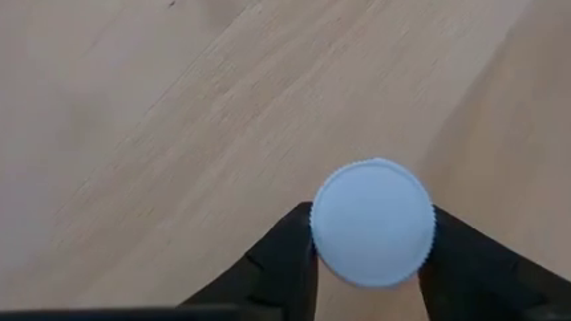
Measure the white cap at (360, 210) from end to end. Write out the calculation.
Physical size ≈ 2.6 cm
Edges: (328, 178), (418, 268)
Apparent size = √((418 − 328)² + (268 − 178)²) = 127 px
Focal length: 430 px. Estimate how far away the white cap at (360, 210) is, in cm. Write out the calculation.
Distance = focal length × physical size ÷ apparent size = 430 × 2.6 ÷ 127 = 8.8 cm
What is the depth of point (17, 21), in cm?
19.4
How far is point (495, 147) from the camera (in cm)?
16.4
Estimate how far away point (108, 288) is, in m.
0.139
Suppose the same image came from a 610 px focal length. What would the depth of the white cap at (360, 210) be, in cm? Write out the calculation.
Distance = focal length × physical size ÷ apparent size = 610 × 2.6 ÷ 127 = 12.5 cm
